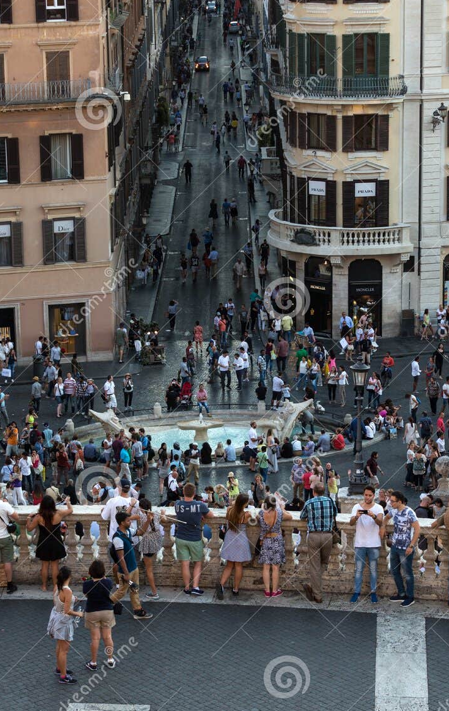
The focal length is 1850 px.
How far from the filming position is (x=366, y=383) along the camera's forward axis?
6090cm

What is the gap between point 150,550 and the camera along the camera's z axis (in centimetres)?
2682

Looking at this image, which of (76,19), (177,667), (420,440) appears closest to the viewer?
(177,667)

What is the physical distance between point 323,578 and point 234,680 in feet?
10.1

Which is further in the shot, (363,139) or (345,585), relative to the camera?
(363,139)

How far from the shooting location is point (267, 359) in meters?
65.0

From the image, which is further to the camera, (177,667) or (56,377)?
(56,377)

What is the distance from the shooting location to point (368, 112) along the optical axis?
69953mm

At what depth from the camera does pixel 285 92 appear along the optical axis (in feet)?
234

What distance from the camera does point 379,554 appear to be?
26.5 m

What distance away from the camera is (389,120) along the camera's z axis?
230 feet

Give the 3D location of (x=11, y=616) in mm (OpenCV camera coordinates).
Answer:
(-3033, 3710, 26263)

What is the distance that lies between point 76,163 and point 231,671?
44.5m

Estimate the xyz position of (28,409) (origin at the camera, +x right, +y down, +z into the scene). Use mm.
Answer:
(-6461, 1761, 60810)

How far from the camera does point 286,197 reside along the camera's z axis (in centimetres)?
7332

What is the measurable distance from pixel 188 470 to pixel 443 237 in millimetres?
23944

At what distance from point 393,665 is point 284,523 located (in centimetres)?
333

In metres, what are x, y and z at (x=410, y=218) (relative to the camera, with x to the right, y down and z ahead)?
(7.07, -5.20, 70.81)

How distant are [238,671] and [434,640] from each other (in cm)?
279

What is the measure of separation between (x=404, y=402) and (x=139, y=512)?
3543 centimetres

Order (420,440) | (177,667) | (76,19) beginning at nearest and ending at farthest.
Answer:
(177,667)
(420,440)
(76,19)

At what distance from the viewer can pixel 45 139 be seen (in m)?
66.5
